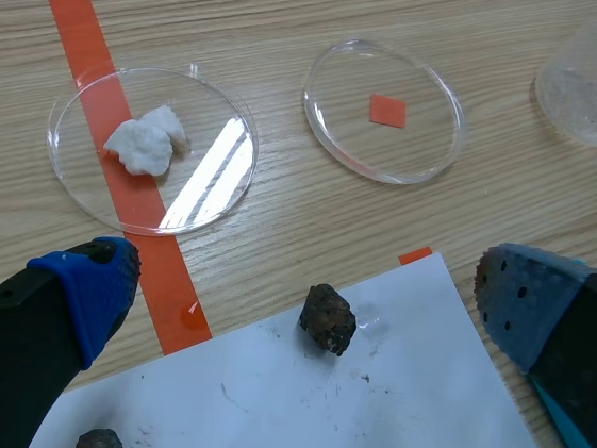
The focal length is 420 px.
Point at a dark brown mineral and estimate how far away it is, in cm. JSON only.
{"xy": [328, 318], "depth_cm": 16.4}
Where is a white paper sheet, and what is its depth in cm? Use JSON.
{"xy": [252, 416], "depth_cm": 16.0}
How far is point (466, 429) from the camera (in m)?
0.18
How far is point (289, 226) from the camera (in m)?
0.19
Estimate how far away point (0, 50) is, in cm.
19.5
